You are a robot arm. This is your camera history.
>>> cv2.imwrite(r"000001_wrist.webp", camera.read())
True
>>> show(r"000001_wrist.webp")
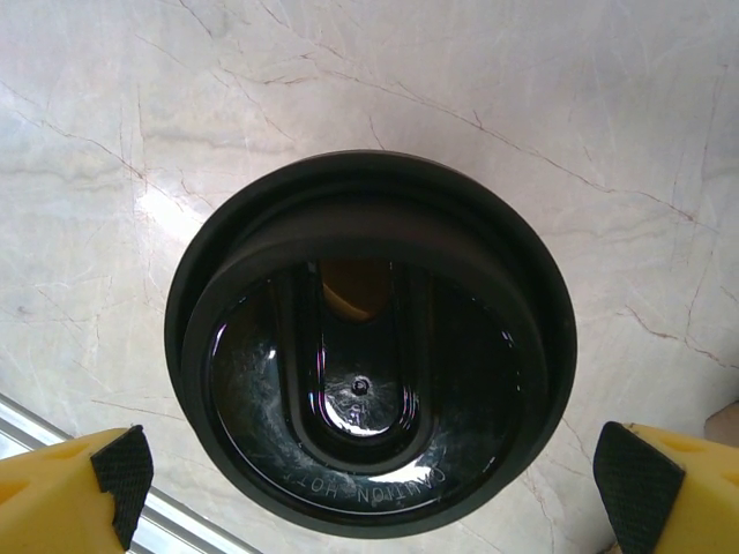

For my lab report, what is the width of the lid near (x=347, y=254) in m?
0.083
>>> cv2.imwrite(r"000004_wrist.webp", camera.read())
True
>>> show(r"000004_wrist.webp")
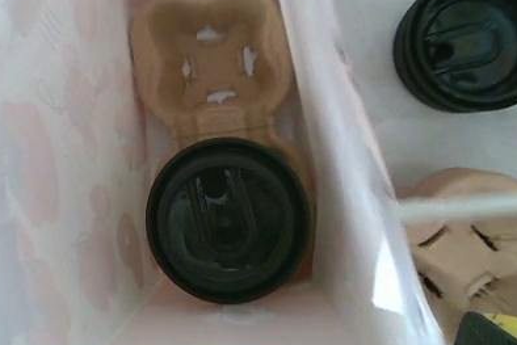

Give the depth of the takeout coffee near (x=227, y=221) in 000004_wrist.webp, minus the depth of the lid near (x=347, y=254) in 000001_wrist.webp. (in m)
0.192
